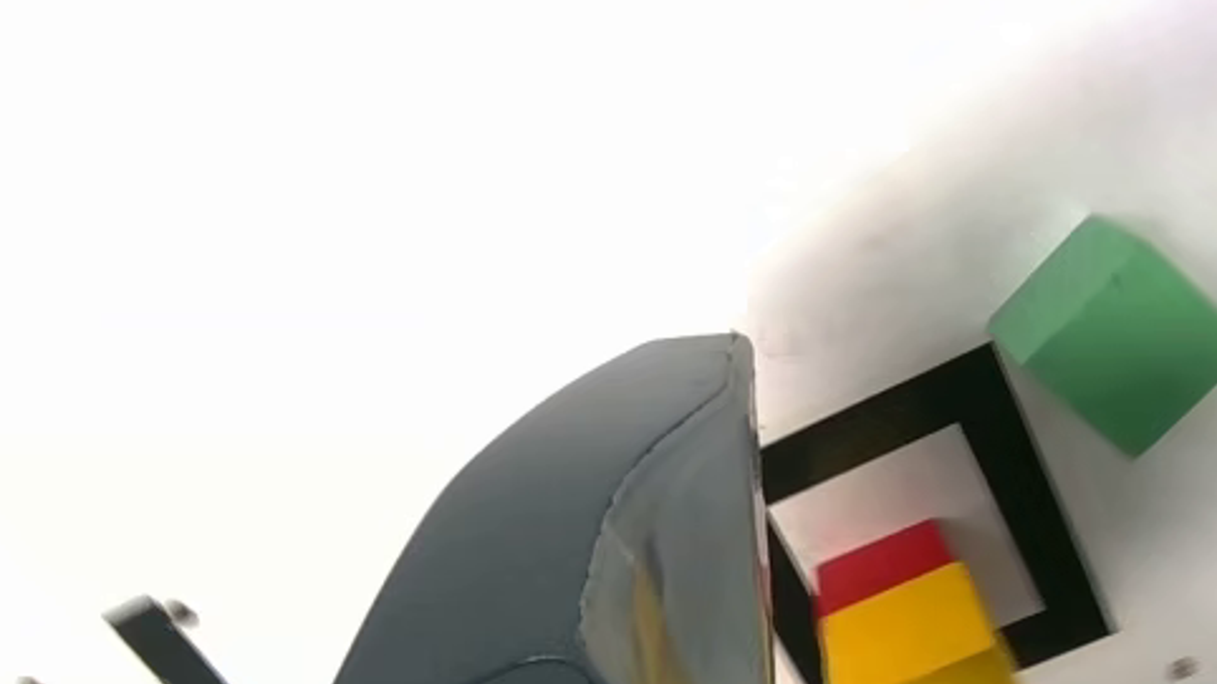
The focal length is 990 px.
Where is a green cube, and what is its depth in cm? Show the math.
Position in the image: (1114, 331)
Edges: (1040, 264), (1192, 405)
Apparent size = sqrt((1192 - 1040)**2 + (405 - 264)**2) = 207 px
Real size ~ 5.3 cm
Distance = focal length * real size / apparent size = 990 * 5.3 / 207 = 25.3 cm
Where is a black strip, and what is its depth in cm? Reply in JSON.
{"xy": [145, 624], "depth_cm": 31.6}
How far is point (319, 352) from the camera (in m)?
0.28
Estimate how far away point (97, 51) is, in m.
0.25
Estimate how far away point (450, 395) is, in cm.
28.3
